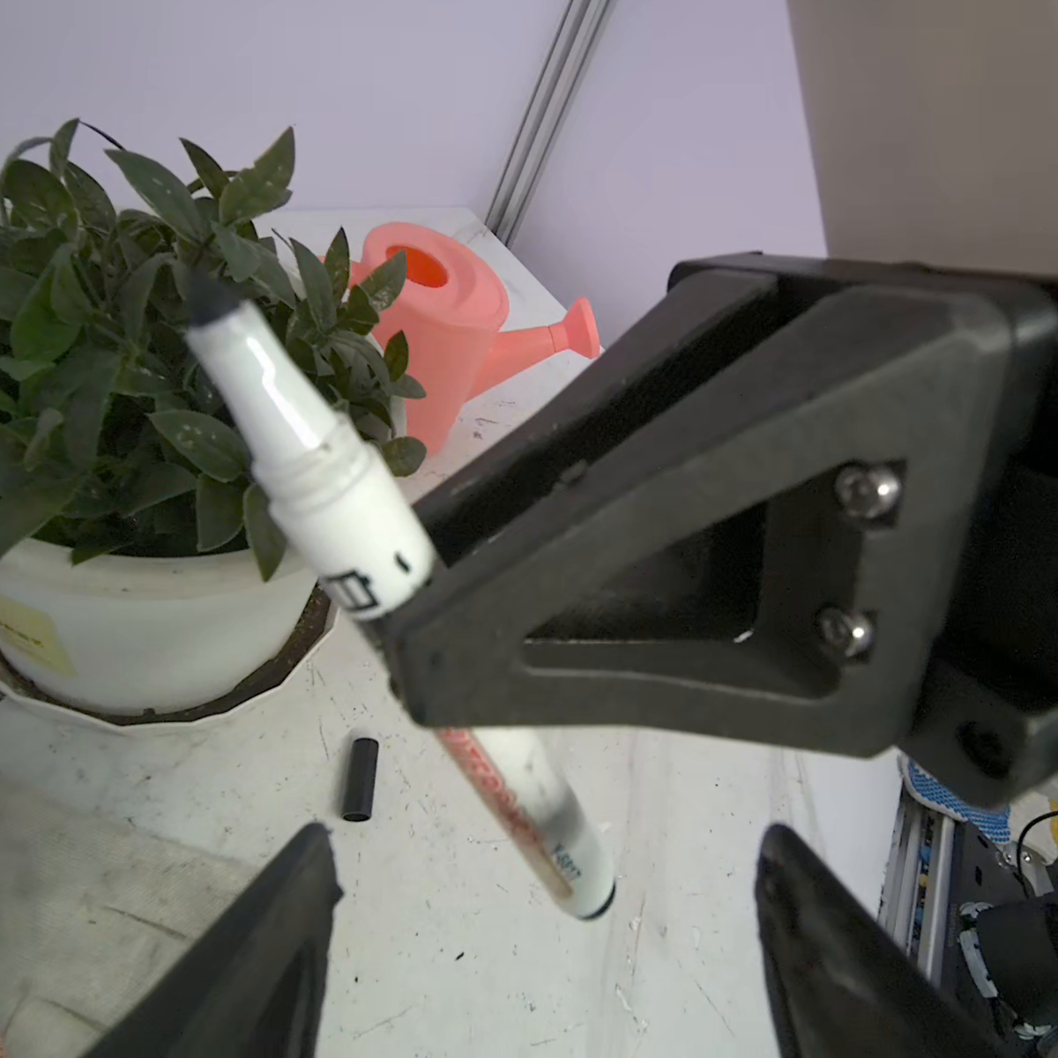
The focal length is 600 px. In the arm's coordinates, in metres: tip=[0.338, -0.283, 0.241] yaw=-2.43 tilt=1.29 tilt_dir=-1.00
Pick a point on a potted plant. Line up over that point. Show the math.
Potted plant: at (18, 409)
Where the gripper would land: (546, 865)
Gap right in the image ≈ -0.121 m
Gap up in the image ≈ 0.089 m
Image right, in the arm's axes = (cos(yaw), sin(yaw)) = (cos(-2.43), sin(-2.43)) = (-0.757, -0.653)
Image up, in the arm's axes = (-sin(yaw), cos(yaw)) = (0.653, -0.757)
Move = gap right × image right + gap up × image up = -0.121 × (-0.757, -0.653) + 0.089 × (0.653, -0.757) = (0.150, 0.012) m
Target = tip + move = (0.338, -0.283) + (0.150, 0.012) = (0.488, -0.271) m
Distance to move = √(0.150² + 0.012²) = 0.150 m
Lined up before moving (within 0.02 m)? 0.150 ≥ 0.02, so no
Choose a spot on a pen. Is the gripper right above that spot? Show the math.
Pen: at (347, 519)
Where the gripper would land: (546, 865)
Gap right in the image ≈ -0.043 m
Gap up in the image ≈ 0.016 m
Image right, in the arm's axes = (cos(yaw), sin(yaw)) = (cos(-2.43), sin(-2.43)) = (-0.757, -0.653)
Image up, in the arm's axes = (-sin(yaw), cos(yaw)) = (0.653, -0.757)
Move = gap right × image right + gap up × image up = -0.043 × (-0.757, -0.653) + 0.016 × (0.653, -0.757) = (0.043, 0.016) m
Target = tip + move = (0.338, -0.283) + (0.043, 0.016) = (0.381, -0.267) m
Distance to move = √(0.043² + 0.016²) = 0.046 m
Lined up (within 0.02 m)? 0.046 ≥ 0.02, so no
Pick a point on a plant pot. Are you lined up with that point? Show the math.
Plant pot: at (136, 637)
Where the gripper would land: (546, 865)
Gap right in the image ≈ -0.097 m
Gap up in the image ≈ 0.089 m
Image right, in the arm's axes = (cos(yaw), sin(yaw)) = (cos(-2.43), sin(-2.43)) = (-0.757, -0.653)
Image up, in the arm's axes = (-sin(yaw), cos(yaw)) = (0.653, -0.757)
Move = gap right × image right + gap up × image up = -0.097 × (-0.757, -0.653) + 0.089 × (0.653, -0.757) = (0.132, -0.004) m
Target = tip + move = (0.338, -0.283) + (0.132, -0.004) = (0.470, -0.287) m
Distance to move = √(0.132² + (-0.004)²) = 0.132 m
Lined up (within 0.02 m)? 0.132 ≥ 0.02, so no
